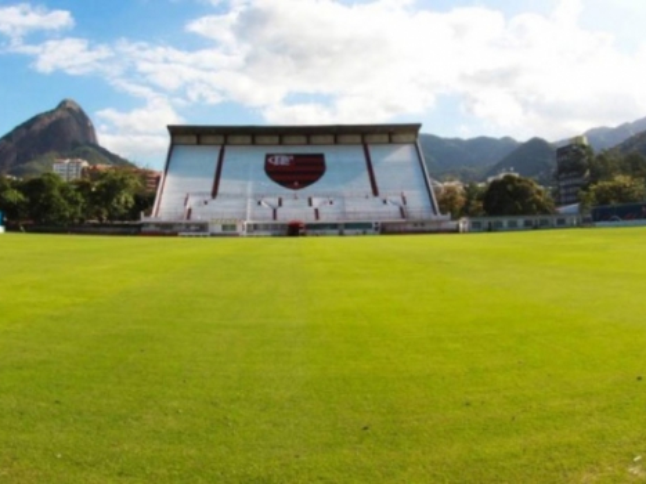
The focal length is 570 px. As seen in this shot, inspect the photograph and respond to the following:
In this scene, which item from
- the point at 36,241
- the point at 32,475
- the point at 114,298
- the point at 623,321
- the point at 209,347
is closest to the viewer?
the point at 32,475

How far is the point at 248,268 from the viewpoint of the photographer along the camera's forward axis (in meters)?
16.4

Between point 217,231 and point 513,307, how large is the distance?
216 feet

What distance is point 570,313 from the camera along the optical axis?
28.5 feet

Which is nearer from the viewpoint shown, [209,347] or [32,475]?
[32,475]

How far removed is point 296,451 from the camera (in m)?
3.80

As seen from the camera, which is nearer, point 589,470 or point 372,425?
point 589,470

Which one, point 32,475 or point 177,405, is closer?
point 32,475

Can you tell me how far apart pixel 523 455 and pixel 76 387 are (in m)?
3.70

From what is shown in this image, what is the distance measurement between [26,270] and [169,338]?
345 inches

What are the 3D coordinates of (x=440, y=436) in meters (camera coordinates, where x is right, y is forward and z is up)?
(0.83, 4.04, -1.37)

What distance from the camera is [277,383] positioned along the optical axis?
5220 millimetres

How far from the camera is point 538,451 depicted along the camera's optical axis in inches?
151

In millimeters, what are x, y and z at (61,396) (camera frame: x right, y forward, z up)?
(-2230, 4722, -1316)

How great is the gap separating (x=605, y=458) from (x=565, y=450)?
23cm

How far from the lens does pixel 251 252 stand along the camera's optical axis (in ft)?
83.4

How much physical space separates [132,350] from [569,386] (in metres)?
4.51

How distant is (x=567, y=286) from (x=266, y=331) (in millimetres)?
7038

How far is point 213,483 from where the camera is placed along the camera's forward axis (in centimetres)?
339

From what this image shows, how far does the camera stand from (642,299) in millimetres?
9754

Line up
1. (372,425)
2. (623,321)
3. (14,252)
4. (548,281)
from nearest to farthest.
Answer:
(372,425)
(623,321)
(548,281)
(14,252)

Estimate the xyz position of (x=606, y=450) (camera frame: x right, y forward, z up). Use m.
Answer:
(1.86, 3.82, -1.37)

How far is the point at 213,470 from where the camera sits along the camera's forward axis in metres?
3.53
